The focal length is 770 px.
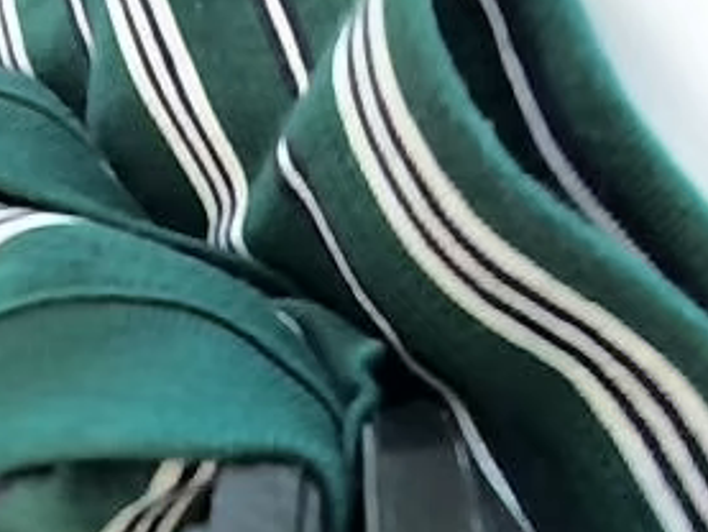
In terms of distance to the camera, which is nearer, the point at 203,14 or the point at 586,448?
the point at 586,448

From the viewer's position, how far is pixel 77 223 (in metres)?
0.095

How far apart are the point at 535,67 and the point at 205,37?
0.050 m

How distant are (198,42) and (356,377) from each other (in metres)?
0.060

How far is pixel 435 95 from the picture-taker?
0.087 m

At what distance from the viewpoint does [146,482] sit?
0.075m

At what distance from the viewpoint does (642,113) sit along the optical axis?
0.088 m

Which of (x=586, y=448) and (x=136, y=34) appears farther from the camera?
(x=136, y=34)

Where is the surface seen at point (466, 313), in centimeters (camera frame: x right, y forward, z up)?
(1.2, 8.6, -0.5)

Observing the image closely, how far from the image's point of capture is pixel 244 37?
112 millimetres

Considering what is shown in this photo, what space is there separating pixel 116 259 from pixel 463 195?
0.040m

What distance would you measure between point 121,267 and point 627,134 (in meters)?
0.056

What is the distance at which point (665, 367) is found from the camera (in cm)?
7.9

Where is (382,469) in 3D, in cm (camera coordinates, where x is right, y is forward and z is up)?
(0.3, 6.9, -1.8)

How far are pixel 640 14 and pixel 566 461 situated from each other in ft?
0.182

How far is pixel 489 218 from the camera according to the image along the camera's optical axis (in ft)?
0.276

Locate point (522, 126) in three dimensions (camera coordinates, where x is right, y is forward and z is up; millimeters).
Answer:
(18, 90, 15)

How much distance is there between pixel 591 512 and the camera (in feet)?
0.267

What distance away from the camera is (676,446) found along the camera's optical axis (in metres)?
0.078

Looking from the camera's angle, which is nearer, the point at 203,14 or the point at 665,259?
the point at 665,259

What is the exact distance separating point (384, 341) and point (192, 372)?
2.4cm
